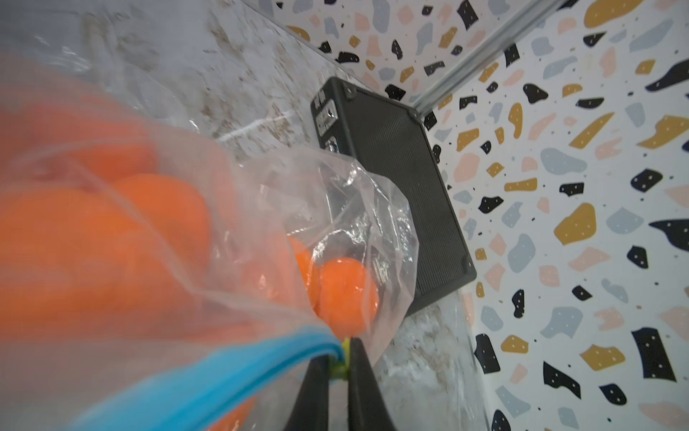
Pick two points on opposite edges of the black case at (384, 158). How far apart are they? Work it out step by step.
True span ≈ 30.3 cm
Endpoints: (344, 80), (452, 291)
Span in pixels = √((452 - 344)² + (291 - 80)²) = 237 px
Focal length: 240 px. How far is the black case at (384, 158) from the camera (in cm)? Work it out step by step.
Depth = focal length × true span / span in pixels = 240 × 30.3 / 237 = 30.7 cm
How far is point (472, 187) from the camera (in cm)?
50.4
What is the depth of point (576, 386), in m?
0.334
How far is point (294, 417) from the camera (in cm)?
6.1
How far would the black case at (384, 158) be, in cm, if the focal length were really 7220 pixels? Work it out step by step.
Depth = focal length × true span / span in pixels = 7220 × 30.3 / 237 = 923.1 cm
